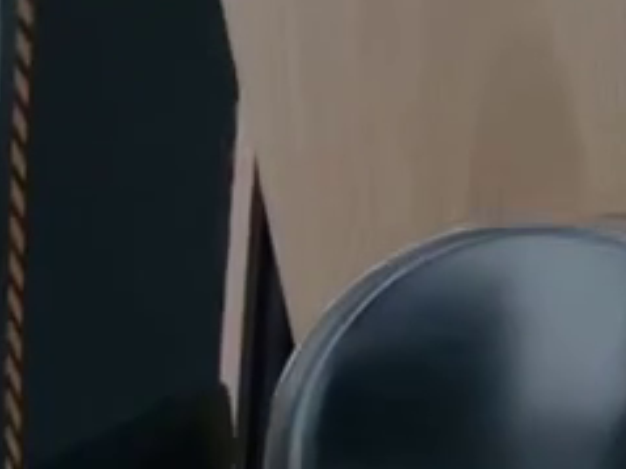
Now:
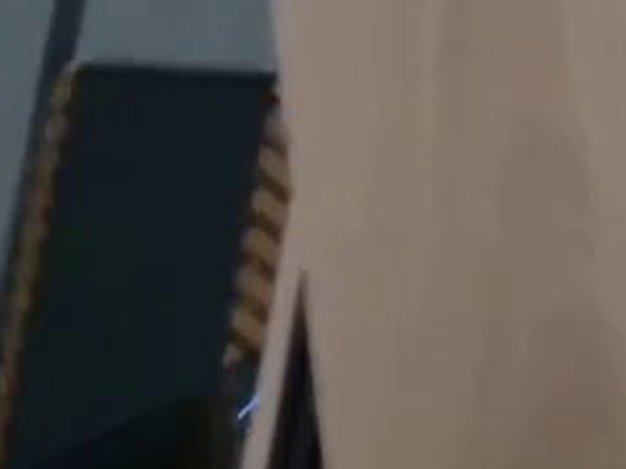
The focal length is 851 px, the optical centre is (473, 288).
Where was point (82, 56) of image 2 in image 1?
out of view
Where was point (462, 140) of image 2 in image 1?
out of view
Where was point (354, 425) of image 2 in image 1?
[295, 190]
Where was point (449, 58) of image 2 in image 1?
out of view
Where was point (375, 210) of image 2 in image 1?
out of view
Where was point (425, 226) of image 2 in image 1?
out of view
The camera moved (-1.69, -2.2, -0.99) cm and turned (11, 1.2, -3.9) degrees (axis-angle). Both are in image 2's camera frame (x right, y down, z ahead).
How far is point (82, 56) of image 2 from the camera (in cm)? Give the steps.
In image 1: out of view, so can't triangulate
Estimated depth ≈ 158.9 cm
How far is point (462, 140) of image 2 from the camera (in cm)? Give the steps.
In image 1: out of view, so can't triangulate
Estimated depth ≈ 21.7 cm
